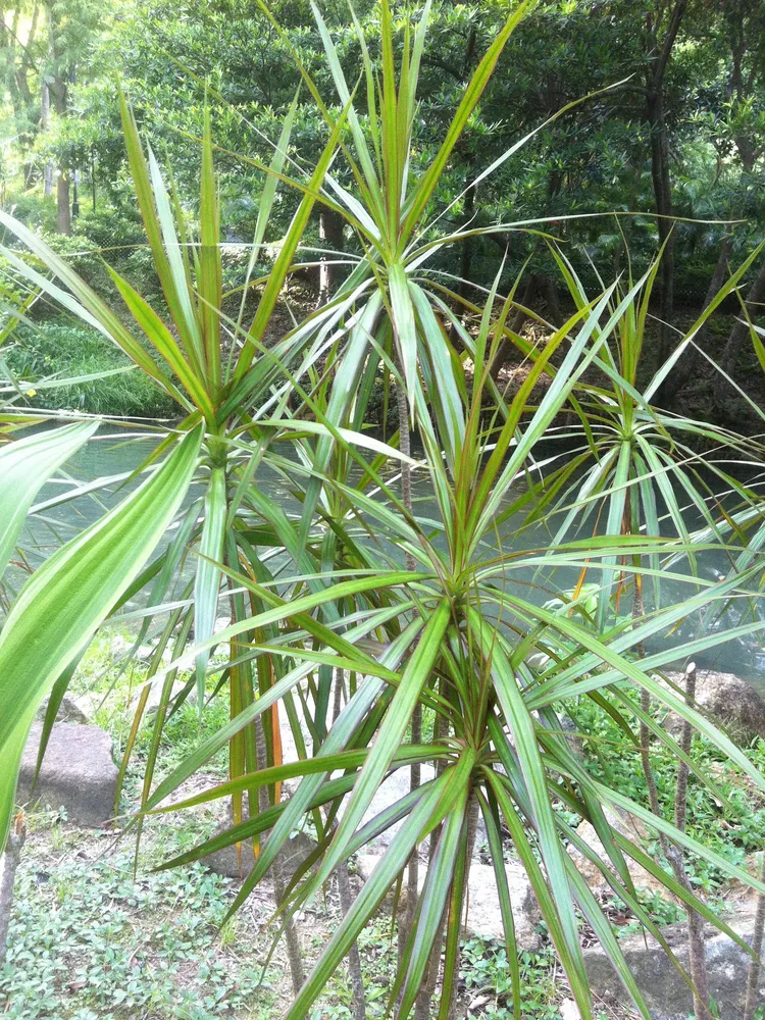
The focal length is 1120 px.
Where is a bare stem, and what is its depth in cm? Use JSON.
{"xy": [416, 713], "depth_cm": 200.6}
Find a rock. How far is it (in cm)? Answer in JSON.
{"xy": [487, 901], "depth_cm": 256.9}
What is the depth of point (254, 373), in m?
1.909
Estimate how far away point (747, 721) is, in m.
3.285
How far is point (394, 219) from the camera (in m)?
1.918
